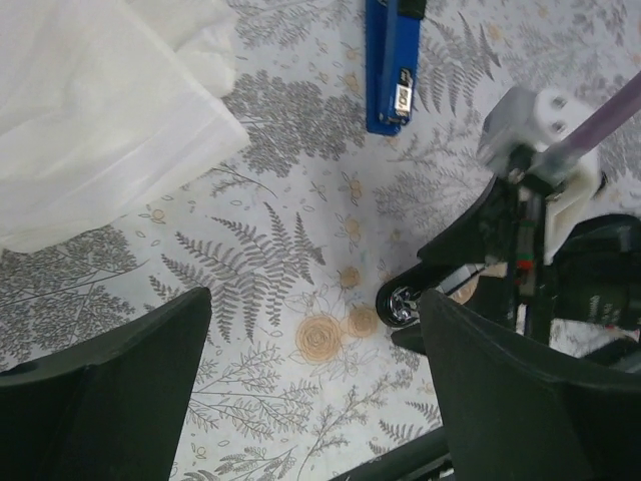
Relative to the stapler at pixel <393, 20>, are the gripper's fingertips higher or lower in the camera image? Lower
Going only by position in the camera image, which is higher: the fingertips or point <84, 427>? The fingertips
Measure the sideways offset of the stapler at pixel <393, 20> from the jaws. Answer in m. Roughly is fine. Right: 0.06 meters
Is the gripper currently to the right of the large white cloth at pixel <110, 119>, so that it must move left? Yes
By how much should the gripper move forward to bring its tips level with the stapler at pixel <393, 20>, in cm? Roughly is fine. Approx. 26 centimeters
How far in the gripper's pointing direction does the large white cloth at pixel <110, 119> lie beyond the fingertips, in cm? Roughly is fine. Approx. 15 centimeters
